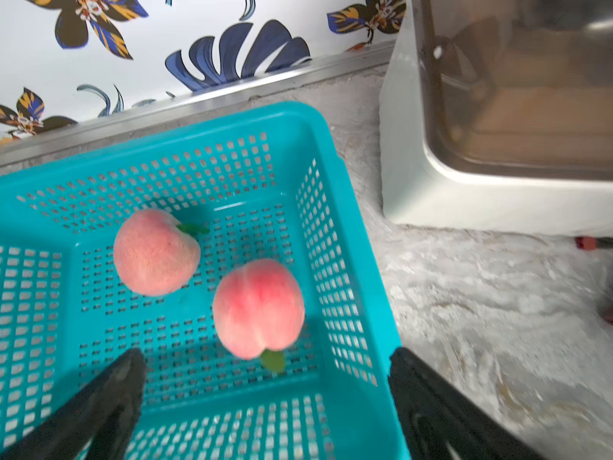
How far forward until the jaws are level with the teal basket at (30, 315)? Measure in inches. About 5.0 in along the axis.
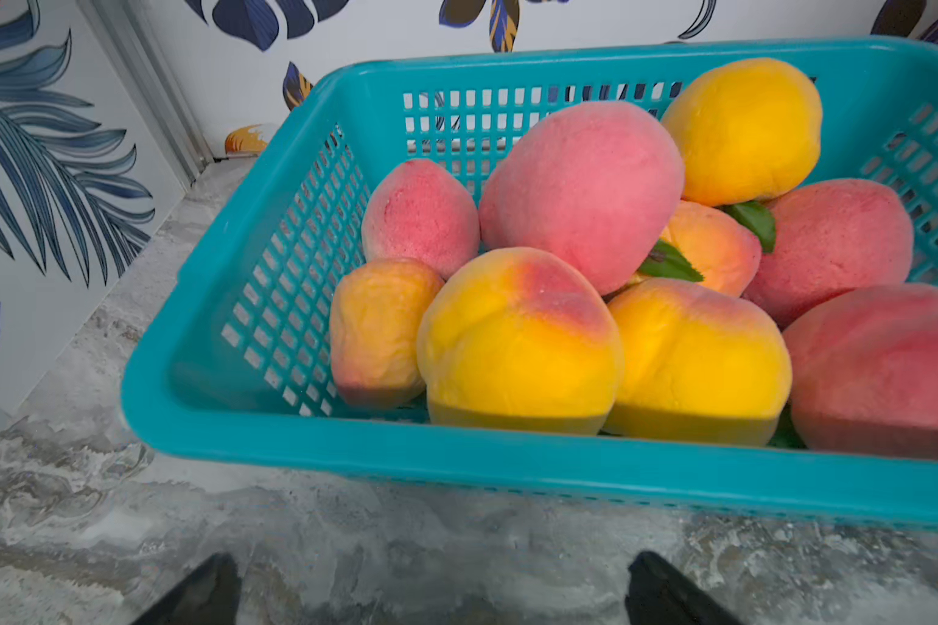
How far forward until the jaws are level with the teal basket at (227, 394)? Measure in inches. About 2.5 in along the axis.
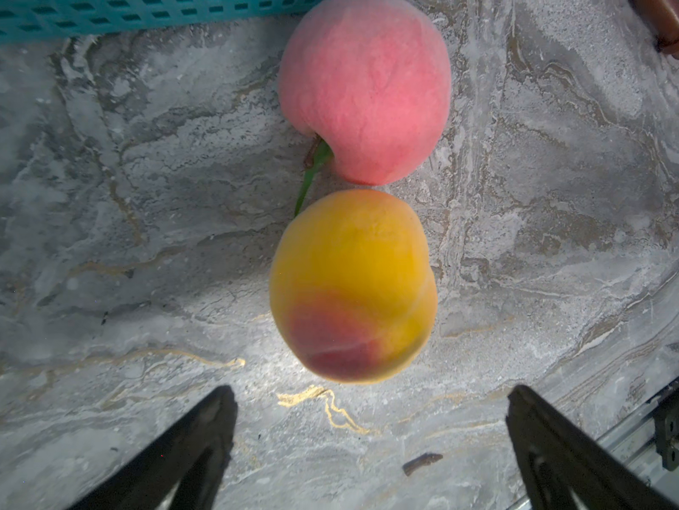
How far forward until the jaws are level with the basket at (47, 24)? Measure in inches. About 2.6 in along the axis.
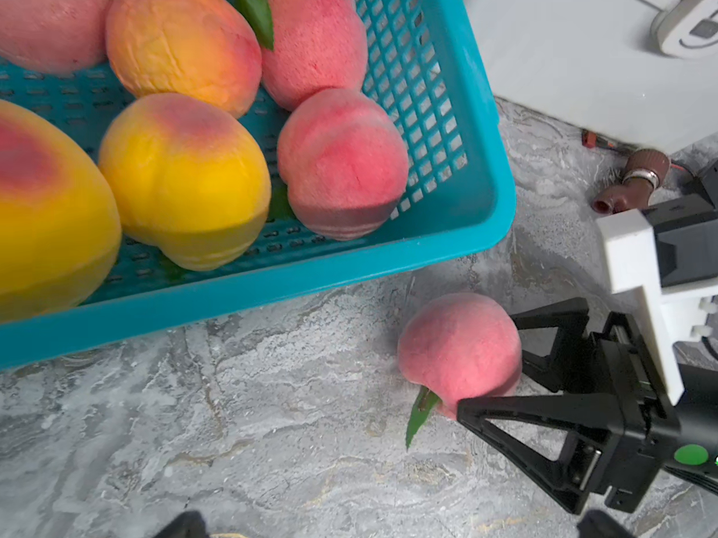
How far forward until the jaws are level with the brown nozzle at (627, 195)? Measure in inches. About 12.6 in along the axis.
